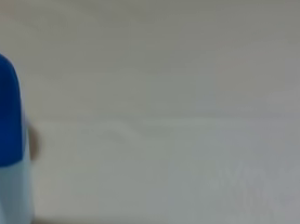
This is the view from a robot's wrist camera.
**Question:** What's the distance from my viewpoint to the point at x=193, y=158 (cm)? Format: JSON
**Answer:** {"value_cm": 53.3}

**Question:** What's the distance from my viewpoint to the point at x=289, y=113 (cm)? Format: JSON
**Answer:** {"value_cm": 57.6}

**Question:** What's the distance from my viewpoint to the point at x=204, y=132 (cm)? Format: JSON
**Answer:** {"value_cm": 55.2}

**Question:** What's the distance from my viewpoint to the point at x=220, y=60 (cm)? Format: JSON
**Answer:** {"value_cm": 61.3}

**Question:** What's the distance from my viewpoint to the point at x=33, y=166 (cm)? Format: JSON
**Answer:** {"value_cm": 51.3}

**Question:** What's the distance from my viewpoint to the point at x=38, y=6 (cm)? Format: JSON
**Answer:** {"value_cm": 64.4}

